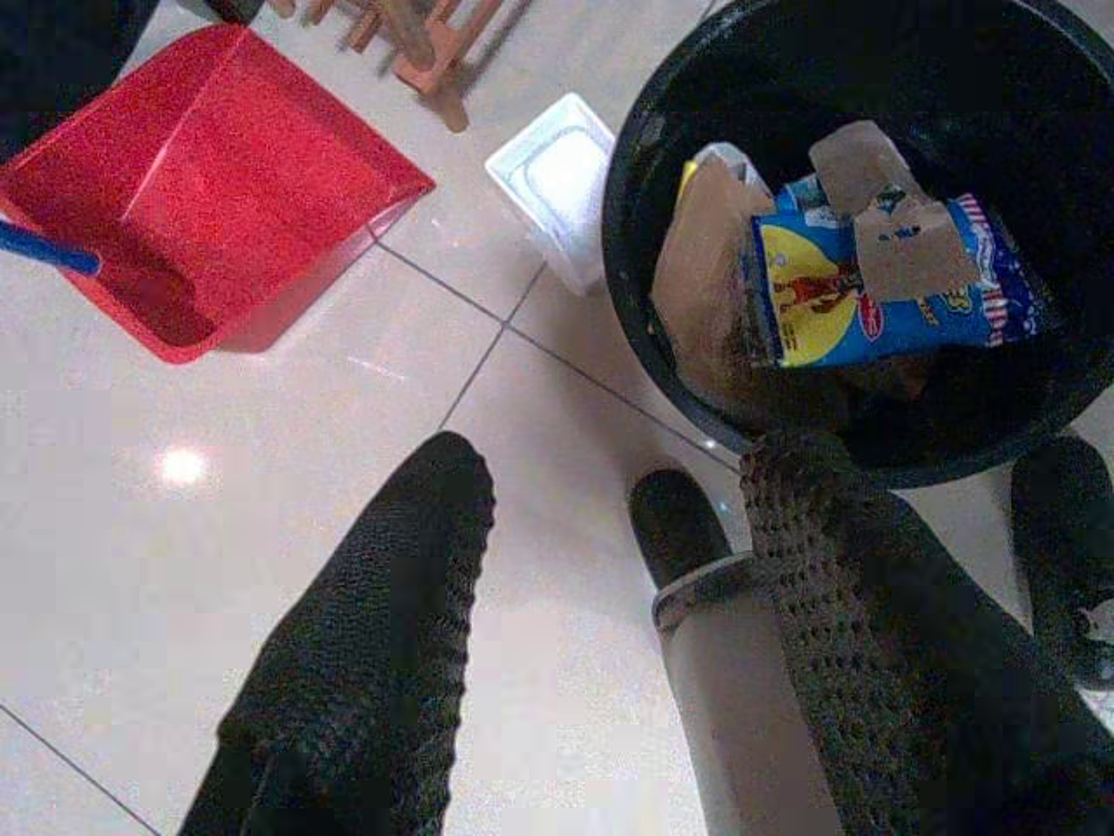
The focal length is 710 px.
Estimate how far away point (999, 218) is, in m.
0.434
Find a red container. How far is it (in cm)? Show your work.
Pixel: (221, 183)
Edges: (114, 87), (313, 296)
Apparent span = sqrt((313 - 114)^2 + (296 - 87)^2) = 289 px
True span ≈ 24.9 cm
Depth = focal length * true span / apparent span = 710 * 24.9 / 289 = 61.2 cm
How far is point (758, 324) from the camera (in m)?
0.443
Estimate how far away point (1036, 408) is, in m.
0.364
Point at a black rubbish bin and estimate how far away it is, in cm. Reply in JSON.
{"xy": [993, 91], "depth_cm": 40.3}
